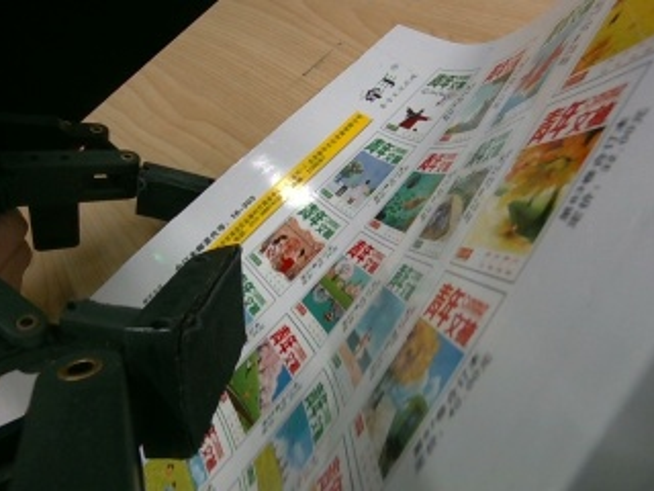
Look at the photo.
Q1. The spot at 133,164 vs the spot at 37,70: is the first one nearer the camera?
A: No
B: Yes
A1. B: Yes

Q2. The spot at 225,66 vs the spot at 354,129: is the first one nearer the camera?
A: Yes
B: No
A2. B: No

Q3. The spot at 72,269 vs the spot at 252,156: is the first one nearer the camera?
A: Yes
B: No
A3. B: No

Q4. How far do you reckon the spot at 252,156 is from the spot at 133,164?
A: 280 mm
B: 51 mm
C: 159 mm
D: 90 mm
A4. B: 51 mm

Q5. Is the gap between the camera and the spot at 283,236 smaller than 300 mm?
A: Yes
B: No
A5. A: Yes

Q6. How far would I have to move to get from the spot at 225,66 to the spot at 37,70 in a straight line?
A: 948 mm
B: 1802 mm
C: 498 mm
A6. A: 948 mm

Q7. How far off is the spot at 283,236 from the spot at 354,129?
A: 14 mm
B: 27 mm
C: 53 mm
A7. C: 53 mm

